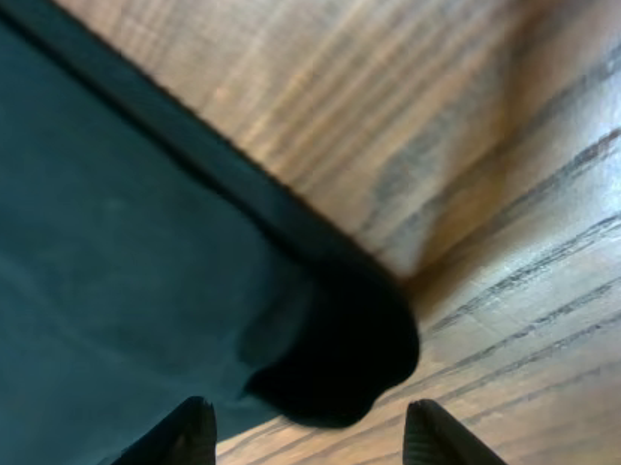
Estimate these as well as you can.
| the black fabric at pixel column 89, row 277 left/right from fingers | left by 5.2 cm |
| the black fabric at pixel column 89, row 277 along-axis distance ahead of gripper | 2.9 cm |
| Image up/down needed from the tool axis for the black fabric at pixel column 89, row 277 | up |
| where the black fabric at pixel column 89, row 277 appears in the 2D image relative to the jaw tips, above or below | above |
